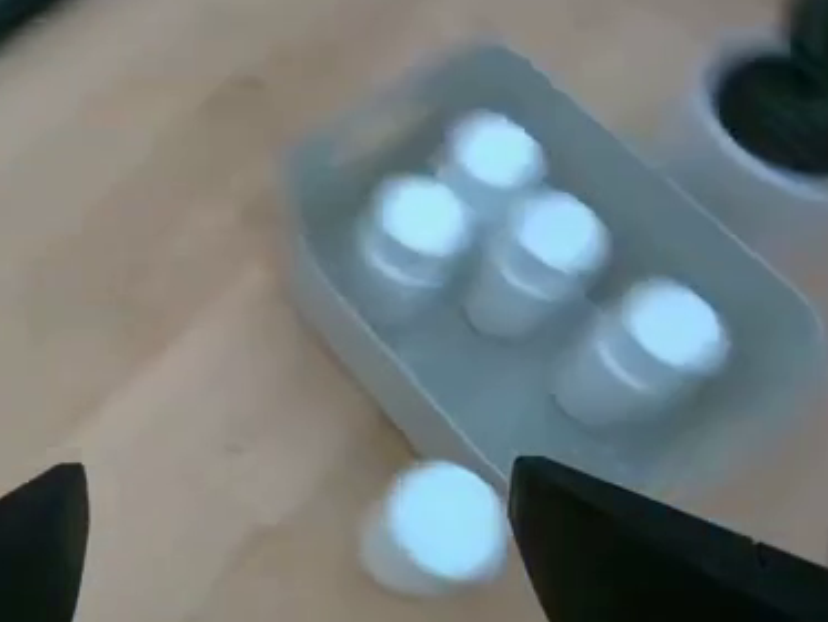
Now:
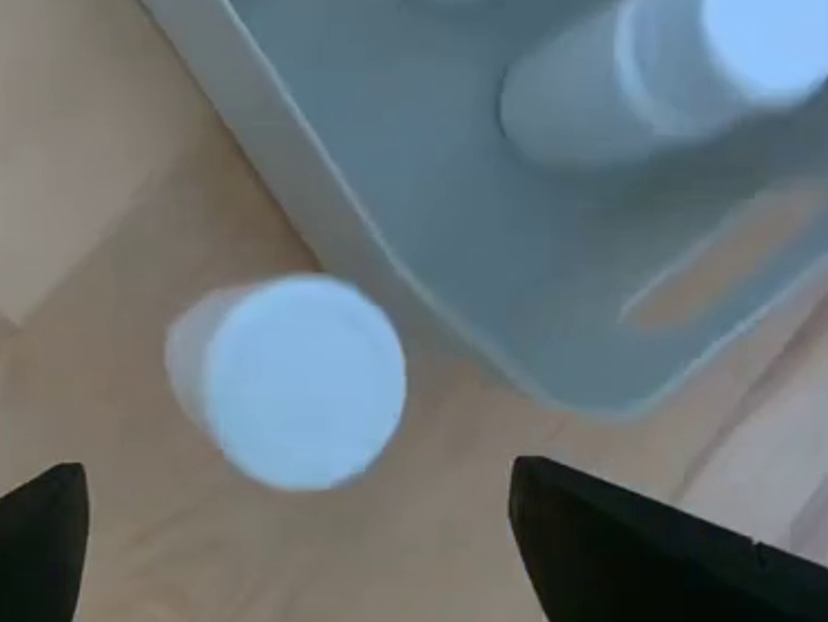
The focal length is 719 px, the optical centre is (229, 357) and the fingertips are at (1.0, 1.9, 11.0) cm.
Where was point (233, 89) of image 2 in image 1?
[389, 392]
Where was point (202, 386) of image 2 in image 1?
[392, 515]
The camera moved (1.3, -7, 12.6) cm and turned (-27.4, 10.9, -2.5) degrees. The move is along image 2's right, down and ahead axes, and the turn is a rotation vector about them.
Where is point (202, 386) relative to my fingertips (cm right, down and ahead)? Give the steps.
Match in image 1: (392, 515)
Lens distortion: small
Without the rotation = (392, 515) rotated by (27.4, -10.9, 2.5) degrees = (252, 168)
Shift in y = 168 - 386 = -218 px
Pixels from centre = 168 - 357 = -189 px
Depth = (focal length * move down - pixels from centre * move ahead) / shift = (719 * (-7) - (-189) * 12.6) / (-218) = (-5033 - (-2381.4)) / (-218) = -2651.6 / (-218) = 12.2 cm
Right of the camera = (x - centre x) * depth / focal length = (202 - 229) * 12.2 / 719 = -0.5 cm
Down from the camera = (y - centre y) * depth / focal length = (386 - 357) * 12.2 / 719 = 0.5 cm
From the fingertips = (right, down, depth) - fingertips = (-0.5, 0.5, 12.2) - (1.0, 1.9, 11.0) = (-1.5, -1.4, 1.2) cm
Would closing now pinch that exact spot? no
